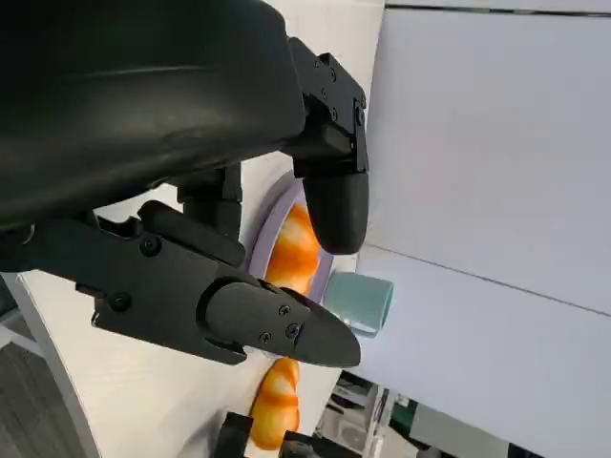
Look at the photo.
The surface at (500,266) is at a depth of 645 millimetres.
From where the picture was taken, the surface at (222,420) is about 382 millimetres away.
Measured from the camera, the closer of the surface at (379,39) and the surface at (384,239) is the surface at (379,39).
